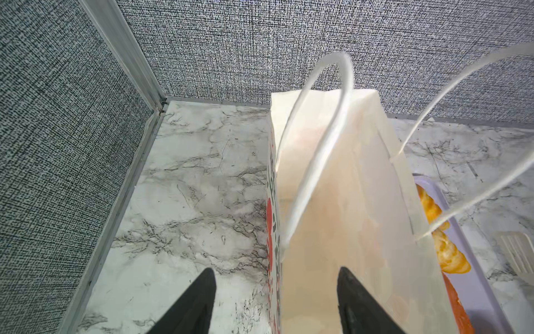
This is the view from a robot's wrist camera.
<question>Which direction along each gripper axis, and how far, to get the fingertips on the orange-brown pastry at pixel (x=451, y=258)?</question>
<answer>right: 32.3 centimetres / down: 19.6 centimetres / forward: 17.1 centimetres</answer>
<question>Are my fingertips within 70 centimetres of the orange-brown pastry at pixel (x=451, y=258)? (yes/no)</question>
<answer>yes</answer>
